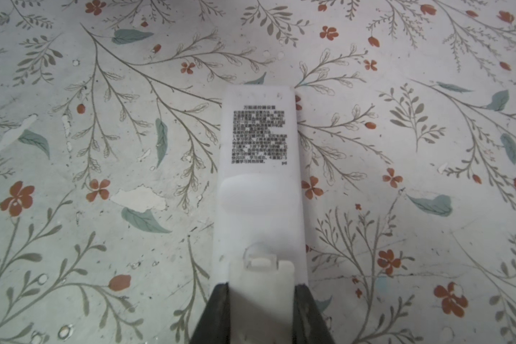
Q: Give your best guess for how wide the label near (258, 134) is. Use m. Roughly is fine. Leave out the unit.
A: 0.03
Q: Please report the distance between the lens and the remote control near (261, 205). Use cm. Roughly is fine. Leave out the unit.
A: 13
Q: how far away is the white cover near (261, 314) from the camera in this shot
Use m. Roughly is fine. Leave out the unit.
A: 0.09
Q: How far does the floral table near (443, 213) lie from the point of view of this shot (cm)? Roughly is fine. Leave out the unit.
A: 15
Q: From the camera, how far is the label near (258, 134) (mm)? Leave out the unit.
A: 148
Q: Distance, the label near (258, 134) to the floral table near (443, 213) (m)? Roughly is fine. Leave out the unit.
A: 0.12
